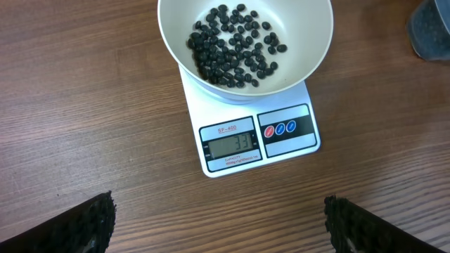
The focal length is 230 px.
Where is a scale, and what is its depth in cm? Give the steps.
Position in the image: (252, 134)
Opposite edges: (192, 124), (309, 96)
Apparent size = √((309 − 192)² + (124 − 96)²) = 120 px
Actual size ≈ 15.1 cm
Distance = focal length × actual size ÷ apparent size = 230 × 15.1 ÷ 120 = 28.9 cm
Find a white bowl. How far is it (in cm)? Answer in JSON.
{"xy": [299, 18], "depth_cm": 25.9}
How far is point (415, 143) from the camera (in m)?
0.315
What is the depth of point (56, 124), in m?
0.283
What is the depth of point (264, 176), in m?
0.291
